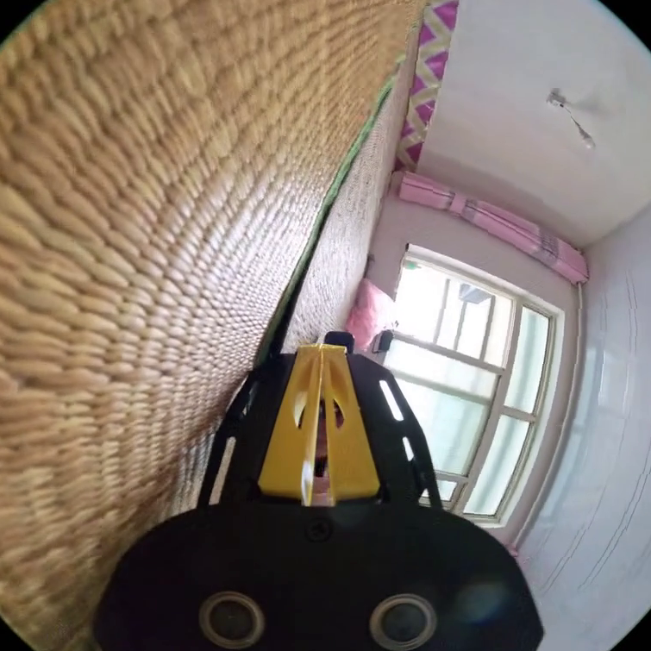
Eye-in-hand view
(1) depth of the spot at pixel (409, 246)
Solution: 1.92 m.
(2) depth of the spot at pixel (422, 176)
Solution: 1.94 m.
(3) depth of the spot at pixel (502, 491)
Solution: 1.69 m.
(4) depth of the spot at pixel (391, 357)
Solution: 1.98 m.
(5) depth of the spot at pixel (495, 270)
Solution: 1.83 m.
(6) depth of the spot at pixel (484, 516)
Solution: 1.62 m.
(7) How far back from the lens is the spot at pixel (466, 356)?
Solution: 1.90 m.
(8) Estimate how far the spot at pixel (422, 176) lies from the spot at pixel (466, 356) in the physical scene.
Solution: 1.69 m.
